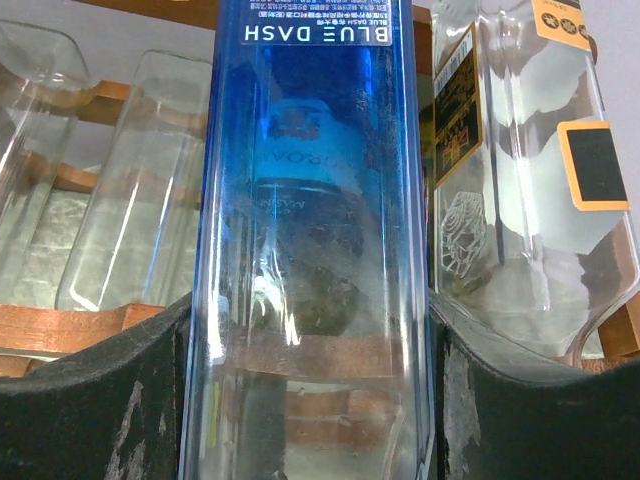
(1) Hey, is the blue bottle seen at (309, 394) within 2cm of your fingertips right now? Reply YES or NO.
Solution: NO
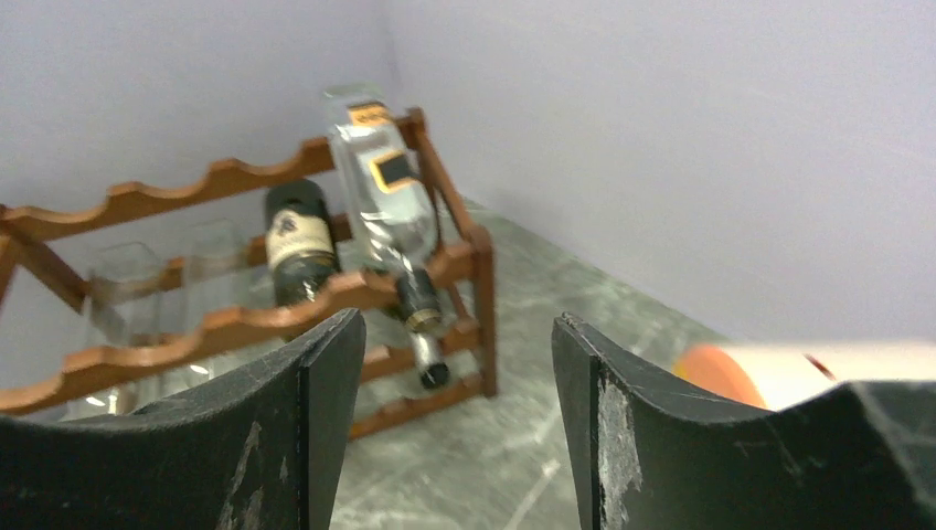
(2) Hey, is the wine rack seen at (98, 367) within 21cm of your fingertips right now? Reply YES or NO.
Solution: NO
